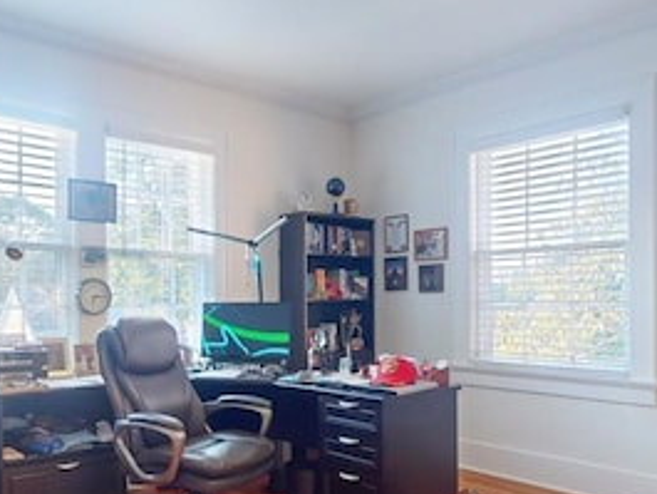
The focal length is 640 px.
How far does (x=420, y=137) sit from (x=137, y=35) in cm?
210

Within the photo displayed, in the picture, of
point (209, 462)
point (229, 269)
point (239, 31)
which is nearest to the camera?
point (209, 462)

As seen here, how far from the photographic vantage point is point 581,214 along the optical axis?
398cm

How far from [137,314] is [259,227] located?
112 cm

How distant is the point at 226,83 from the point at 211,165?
0.56 m

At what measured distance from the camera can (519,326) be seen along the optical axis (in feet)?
13.7

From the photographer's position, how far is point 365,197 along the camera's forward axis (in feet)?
16.6

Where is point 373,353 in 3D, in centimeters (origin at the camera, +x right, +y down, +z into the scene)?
(29, 83, 485)

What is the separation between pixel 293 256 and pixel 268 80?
120cm

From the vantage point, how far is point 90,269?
3.53m

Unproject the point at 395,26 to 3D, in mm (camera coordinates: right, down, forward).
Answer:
(323, -1186, 3707)

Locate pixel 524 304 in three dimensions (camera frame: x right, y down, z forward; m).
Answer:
(1.17, 0.38, 4.17)

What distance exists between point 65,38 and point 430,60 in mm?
2213

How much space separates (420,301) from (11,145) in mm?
2863

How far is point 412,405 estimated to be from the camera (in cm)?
285

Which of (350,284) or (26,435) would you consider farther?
(350,284)

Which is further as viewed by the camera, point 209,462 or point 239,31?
point 239,31

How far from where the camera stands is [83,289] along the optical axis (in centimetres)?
349

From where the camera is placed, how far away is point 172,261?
3.98m

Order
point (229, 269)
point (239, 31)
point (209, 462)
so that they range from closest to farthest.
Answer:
point (209, 462) < point (239, 31) < point (229, 269)

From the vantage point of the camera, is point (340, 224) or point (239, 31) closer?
point (239, 31)

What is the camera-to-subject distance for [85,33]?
11.5ft

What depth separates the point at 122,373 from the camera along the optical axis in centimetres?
285
